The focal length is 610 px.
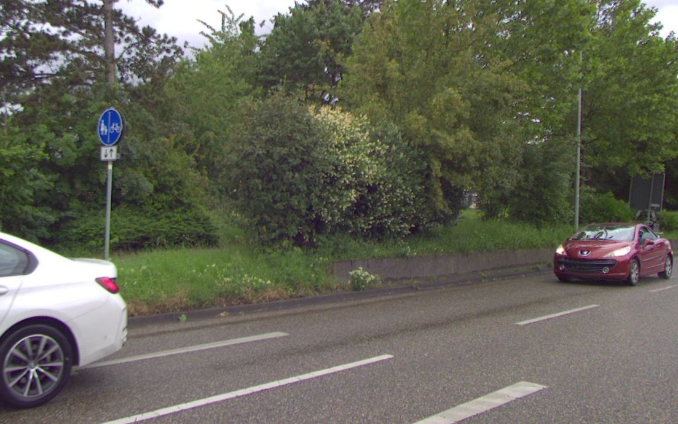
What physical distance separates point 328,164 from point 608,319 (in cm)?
555

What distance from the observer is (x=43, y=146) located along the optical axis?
1715 centimetres

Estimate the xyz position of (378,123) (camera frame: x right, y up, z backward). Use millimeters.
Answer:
(907, 2017, -14594)

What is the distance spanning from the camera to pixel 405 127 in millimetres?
14482

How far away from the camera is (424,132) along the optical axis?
14.2 metres

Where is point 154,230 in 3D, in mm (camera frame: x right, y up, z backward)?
(-5781, -560, -18640)

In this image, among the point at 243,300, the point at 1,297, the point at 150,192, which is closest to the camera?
the point at 1,297

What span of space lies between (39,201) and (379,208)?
413 inches

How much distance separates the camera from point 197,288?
9.21m

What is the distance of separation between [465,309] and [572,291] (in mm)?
3964

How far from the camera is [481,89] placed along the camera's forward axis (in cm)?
1501

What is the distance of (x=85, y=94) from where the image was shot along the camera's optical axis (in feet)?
59.7

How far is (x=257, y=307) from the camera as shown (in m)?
9.89

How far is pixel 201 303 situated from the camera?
917 centimetres

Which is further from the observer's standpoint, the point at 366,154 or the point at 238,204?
the point at 366,154

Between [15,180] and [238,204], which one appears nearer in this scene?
[238,204]

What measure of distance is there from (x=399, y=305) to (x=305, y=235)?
2906 millimetres

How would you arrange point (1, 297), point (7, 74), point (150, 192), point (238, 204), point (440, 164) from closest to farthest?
point (1, 297)
point (238, 204)
point (440, 164)
point (150, 192)
point (7, 74)

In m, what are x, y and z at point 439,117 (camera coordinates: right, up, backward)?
(2.32, 2.15, -14.74)

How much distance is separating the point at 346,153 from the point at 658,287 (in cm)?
705

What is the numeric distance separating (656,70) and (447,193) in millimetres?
16936

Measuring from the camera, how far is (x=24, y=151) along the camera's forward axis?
13828 mm

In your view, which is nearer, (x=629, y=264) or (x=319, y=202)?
(x=319, y=202)
